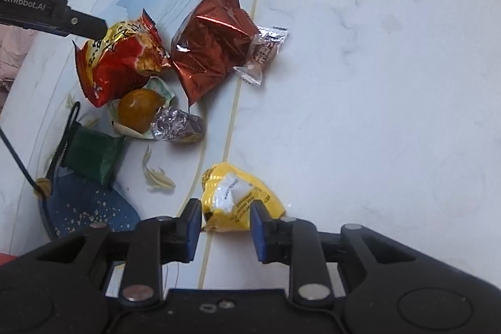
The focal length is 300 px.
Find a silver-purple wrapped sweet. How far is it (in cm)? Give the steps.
Pixel: (178, 125)
Endpoints: (153, 119), (203, 136)
Apparent span = √((203 − 153)² + (136 − 119)²) = 53 px
Actual span ≈ 4.3 cm
Depth = focal length × actual span ÷ apparent span = 300 × 4.3 ÷ 53 = 24.3 cm
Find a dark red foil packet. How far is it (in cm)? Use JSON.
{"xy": [213, 47], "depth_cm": 23.2}
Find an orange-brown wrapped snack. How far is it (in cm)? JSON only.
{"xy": [137, 109], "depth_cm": 25.6}
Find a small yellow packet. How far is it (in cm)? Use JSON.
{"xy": [237, 197], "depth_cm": 13.6}
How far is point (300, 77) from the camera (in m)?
0.23
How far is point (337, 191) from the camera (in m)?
0.19
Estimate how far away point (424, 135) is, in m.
0.18
